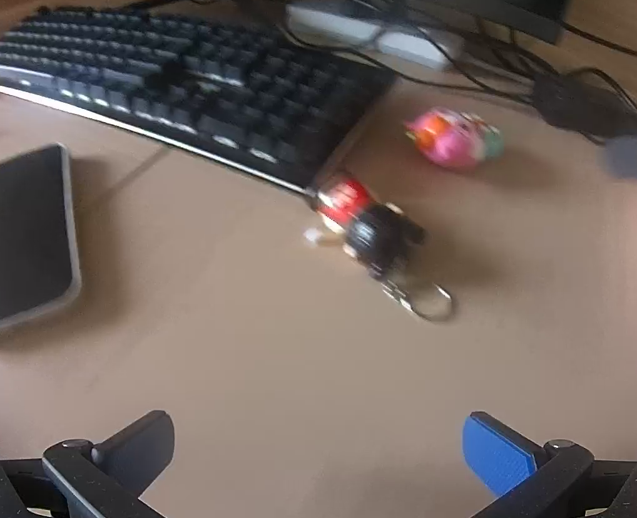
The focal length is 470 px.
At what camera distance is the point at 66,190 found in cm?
25.1

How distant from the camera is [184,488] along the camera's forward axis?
0.523ft

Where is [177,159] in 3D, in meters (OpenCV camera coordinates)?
(-0.092, -0.066, 0.295)

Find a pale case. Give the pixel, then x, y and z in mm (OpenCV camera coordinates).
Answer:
(18, 245), at (-164, -11, 220)

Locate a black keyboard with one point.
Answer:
(184,76)

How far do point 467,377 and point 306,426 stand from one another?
0.256 feet

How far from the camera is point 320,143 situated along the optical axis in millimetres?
274

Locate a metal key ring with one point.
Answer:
(370, 233)

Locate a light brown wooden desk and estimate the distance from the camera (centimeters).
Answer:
(315, 364), 20.3 centimeters

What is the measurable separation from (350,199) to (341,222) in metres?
0.01

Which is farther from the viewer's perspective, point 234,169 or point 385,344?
point 234,169

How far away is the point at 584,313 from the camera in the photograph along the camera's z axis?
23.5cm

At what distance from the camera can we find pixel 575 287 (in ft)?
0.81

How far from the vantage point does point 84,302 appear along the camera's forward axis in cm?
21.4

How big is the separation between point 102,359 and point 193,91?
18.9cm

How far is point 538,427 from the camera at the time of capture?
7.38 inches

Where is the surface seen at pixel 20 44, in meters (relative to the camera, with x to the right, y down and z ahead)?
(-0.297, -0.225, 0.368)

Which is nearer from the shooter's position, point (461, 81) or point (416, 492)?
point (416, 492)

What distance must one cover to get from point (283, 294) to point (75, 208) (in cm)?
14.4

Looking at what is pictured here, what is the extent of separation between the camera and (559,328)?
8.93 inches

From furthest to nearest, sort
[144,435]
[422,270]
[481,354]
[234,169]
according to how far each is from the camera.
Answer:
[234,169], [422,270], [481,354], [144,435]
